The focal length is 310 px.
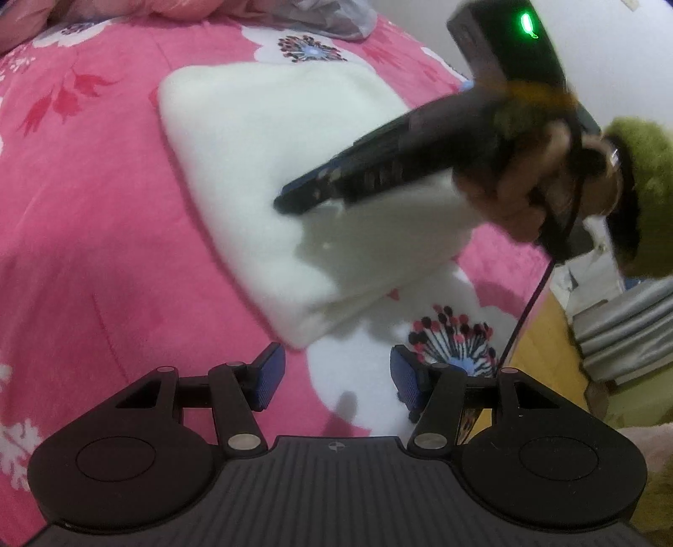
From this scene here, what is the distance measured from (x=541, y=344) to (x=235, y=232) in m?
1.074

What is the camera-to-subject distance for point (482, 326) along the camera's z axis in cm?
27.8

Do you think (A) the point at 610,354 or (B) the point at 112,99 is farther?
(A) the point at 610,354

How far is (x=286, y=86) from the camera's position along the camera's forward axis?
0.249 meters

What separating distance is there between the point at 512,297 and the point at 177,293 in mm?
321

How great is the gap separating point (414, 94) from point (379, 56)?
145 mm

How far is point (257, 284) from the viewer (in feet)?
0.628

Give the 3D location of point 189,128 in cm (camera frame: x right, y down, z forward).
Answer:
(-11.7, -12.2, 21.0)

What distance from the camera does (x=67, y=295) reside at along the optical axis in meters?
0.155

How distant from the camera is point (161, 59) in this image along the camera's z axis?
0.296 metres

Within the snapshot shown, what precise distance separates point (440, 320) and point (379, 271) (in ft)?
0.273

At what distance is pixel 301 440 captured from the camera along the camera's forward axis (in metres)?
0.066

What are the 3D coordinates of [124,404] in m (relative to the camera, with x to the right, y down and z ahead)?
(-0.061, 0.035, 0.072)

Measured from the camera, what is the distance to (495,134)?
0.100m

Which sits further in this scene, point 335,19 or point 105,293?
point 335,19

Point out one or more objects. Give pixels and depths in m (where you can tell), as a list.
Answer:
- white fleecy garment (261, 168): 0.207 m
- green fuzzy sleeve (648, 177)
- pink flowered bedspread (84, 210): 0.182 m

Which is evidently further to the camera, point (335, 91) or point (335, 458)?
point (335, 91)

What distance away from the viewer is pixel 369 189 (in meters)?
0.129
